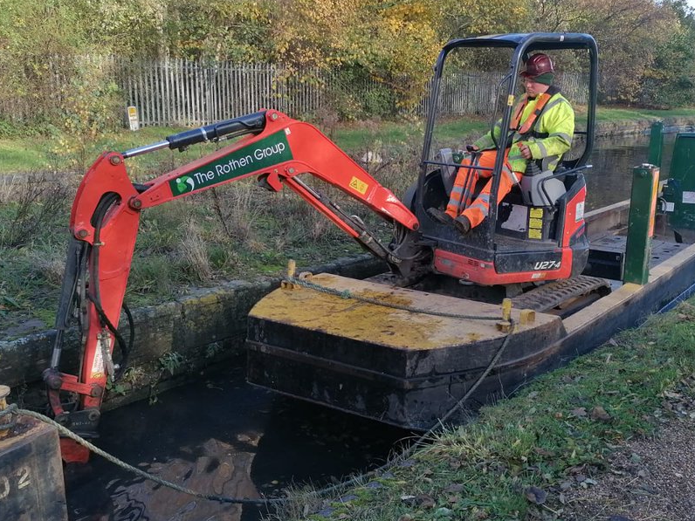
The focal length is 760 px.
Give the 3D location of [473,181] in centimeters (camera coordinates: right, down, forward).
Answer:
(104, -66, 618)

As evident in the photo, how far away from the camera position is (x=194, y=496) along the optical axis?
177 inches

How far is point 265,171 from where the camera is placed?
17.4 ft

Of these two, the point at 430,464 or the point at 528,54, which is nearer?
the point at 430,464

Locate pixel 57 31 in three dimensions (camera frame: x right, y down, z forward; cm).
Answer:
(-549, -435, 1494)

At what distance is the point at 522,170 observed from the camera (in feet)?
19.9

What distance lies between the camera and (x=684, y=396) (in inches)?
188

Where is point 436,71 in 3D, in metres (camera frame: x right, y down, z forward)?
(0.77, -1.65, 6.53)

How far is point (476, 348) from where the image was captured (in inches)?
195

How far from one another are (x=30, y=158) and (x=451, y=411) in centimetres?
967

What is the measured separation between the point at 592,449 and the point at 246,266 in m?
4.34

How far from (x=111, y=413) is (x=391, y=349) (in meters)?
2.53

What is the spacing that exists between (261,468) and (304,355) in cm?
86

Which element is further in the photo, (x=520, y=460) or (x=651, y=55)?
(x=651, y=55)

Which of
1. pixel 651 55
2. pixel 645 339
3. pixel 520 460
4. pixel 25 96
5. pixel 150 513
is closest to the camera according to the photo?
pixel 520 460

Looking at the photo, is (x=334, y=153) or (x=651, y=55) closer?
(x=334, y=153)

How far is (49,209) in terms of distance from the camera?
802cm

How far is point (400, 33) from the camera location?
760 inches

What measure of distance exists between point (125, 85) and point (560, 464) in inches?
596

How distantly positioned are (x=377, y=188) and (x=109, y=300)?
7.20 feet

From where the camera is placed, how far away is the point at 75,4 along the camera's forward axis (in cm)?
1656

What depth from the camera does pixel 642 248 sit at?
6988mm

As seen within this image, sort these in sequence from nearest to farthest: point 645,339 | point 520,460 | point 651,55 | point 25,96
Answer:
point 520,460
point 645,339
point 25,96
point 651,55
